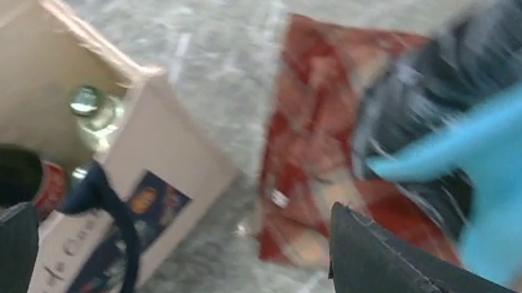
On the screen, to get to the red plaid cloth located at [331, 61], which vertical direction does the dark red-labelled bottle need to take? Up.
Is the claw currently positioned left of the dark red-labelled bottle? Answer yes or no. No.
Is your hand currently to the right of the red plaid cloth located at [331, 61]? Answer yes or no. No.
